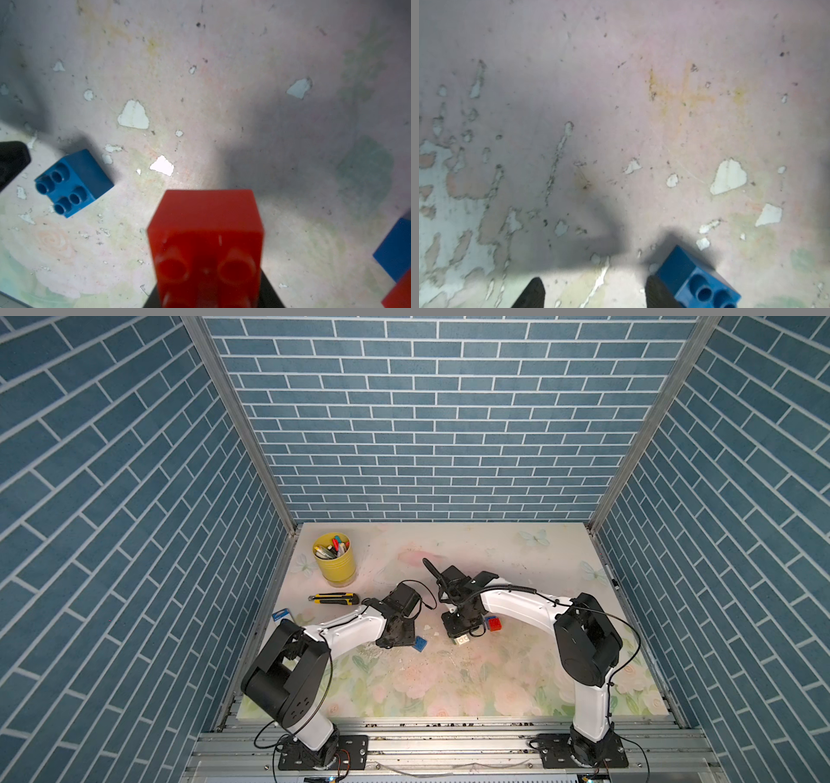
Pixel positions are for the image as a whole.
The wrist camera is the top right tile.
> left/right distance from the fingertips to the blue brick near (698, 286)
I'd say 4.8 cm to the right.
